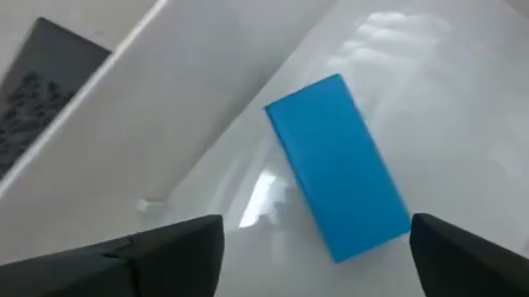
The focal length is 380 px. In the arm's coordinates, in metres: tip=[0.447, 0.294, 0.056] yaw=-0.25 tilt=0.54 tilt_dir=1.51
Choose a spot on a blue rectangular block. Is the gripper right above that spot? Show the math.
Blue rectangular block: at (357, 208)
Going straight down, the gripper lands at: (319, 233)
Offset right in the picture: about 0.013 m
Offset up in the picture: about 0.009 m
Picture right, in the arm's axes = (cos(yaw), sin(yaw)) = (cos(-0.25), sin(-0.25)) = (0.969, -0.247)
Picture up, in the arm's axes = (-sin(yaw), cos(yaw)) = (0.247, 0.969)
Move = offset right * picture right + offset up * picture up = 0.013 * (0.969, -0.247) + 0.009 * (0.247, 0.969) = (0.015, 0.006) m
Target = tip + move = (0.447, 0.294) + (0.015, 0.006) = (0.462, 0.300) m
Distance to move = sqrt(0.015^2 + 0.006^2) = 0.016 m
Lined up (within 0.02 m)? 0.016 < 0.02, so yes
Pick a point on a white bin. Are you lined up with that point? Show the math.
White bin: at (205, 49)
Going straight down, the gripper lands at: (319, 233)
Offset right in the picture: about -0.032 m
Offset up in the picture: about 0.055 m
Picture right, in the arm's axes = (cos(yaw), sin(yaw)) = (cos(-0.25), sin(-0.25)) = (0.969, -0.247)
Picture up, in the arm's axes = (-sin(yaw), cos(yaw)) = (0.247, 0.969)
Move = offset right * picture right + offset up * picture up = -0.032 * (0.969, -0.247) + 0.055 * (0.247, 0.969) = (-0.017, 0.061) m
Target = tip + move = (0.447, 0.294) + (-0.017, 0.061) = (0.430, 0.355) m
Distance to move = sqrt((-0.017)^2 + 0.061^2) = 0.063 m
Lined up (within 0.02 m)? 0.063 >= 0.02, so no
